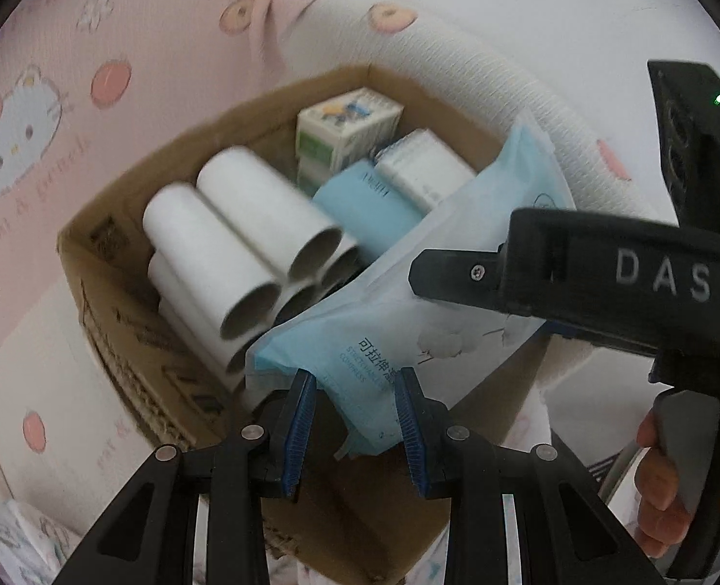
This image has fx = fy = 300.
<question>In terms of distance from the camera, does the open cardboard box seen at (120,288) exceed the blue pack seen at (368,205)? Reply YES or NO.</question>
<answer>NO</answer>
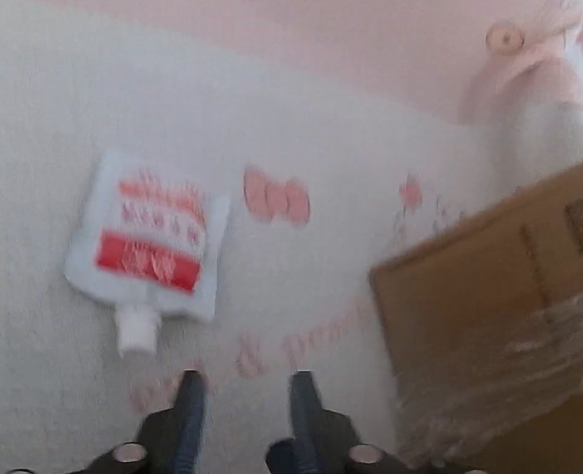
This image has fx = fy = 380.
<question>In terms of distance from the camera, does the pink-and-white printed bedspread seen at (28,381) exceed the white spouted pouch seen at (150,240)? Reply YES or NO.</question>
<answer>NO</answer>
